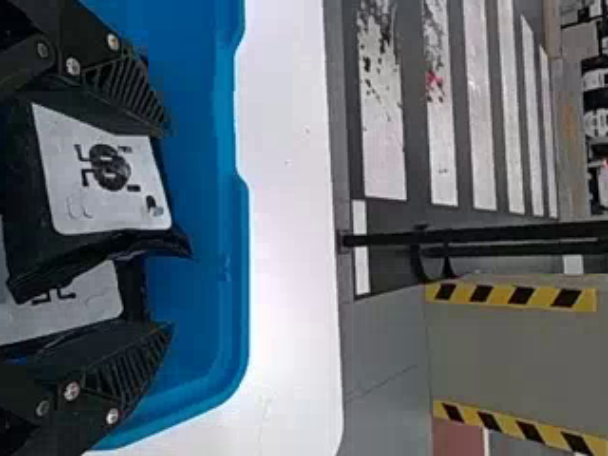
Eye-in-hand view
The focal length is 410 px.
pixel (405, 196) camera distance - 215.1 centimeters
sensor-to-pixel (506, 145) distance - 363.6 centimeters
pixel (466, 206)/pixel (73, 130) closer to camera - pixel (73, 130)
pixel (92, 392)/pixel (120, 25) farther from lens - pixel (120, 25)
depth reading for pixel (278, 221) - 35.6 centimeters
real distance pixel (92, 392) to pixel (466, 206) - 295.2 centimeters
